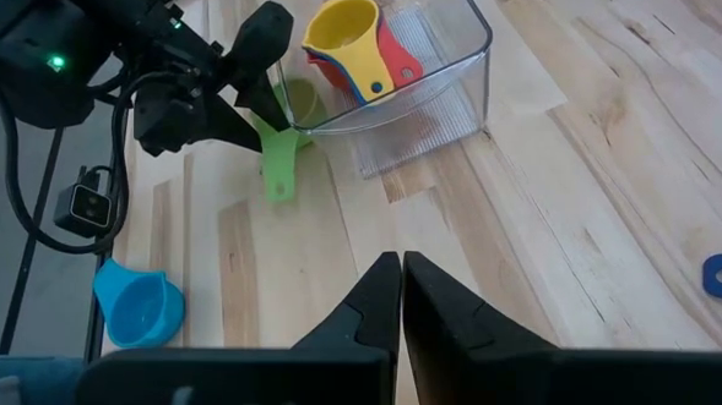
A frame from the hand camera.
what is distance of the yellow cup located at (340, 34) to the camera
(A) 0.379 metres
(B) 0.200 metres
A

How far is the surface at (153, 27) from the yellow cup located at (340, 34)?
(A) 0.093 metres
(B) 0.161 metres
B

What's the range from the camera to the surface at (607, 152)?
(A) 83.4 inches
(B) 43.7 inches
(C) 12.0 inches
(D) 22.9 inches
C

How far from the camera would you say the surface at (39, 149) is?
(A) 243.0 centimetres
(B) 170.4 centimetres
A

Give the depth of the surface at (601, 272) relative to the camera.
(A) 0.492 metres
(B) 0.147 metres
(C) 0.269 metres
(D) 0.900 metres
C

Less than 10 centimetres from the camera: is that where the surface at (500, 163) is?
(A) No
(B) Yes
A

